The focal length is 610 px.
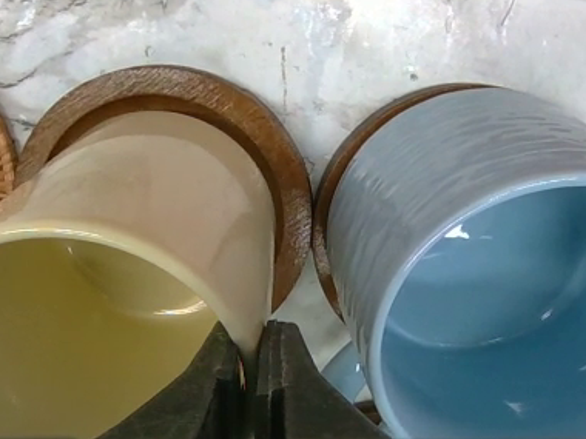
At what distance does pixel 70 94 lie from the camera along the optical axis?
0.21m

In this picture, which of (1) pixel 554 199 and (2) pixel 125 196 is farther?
(1) pixel 554 199

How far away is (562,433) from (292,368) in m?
0.11

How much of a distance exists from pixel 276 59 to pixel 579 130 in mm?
103

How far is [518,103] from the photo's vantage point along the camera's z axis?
184 millimetres

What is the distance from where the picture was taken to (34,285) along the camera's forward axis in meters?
0.18

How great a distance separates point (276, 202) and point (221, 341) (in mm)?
105

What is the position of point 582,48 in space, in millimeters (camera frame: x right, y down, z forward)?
(102, -60, 218)

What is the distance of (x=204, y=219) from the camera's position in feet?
0.46

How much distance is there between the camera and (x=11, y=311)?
164 millimetres

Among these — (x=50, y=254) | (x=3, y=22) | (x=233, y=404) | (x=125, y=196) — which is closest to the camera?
(x=233, y=404)

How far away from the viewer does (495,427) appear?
0.18m

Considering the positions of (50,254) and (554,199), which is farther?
(554,199)

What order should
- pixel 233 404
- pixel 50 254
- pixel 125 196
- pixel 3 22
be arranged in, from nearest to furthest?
pixel 233 404 < pixel 125 196 < pixel 50 254 < pixel 3 22

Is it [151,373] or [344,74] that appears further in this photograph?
[344,74]

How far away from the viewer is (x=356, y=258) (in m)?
0.17

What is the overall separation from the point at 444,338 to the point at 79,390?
134 mm

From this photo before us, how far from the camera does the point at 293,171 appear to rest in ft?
0.72

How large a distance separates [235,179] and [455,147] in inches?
2.48

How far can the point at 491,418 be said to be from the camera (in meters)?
0.18

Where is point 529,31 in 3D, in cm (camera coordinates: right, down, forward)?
(8.3, -6.5, 21.7)

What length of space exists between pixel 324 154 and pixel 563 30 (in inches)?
3.69

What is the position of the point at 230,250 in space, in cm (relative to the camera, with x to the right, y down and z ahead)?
(-1.4, 0.7, 14.0)
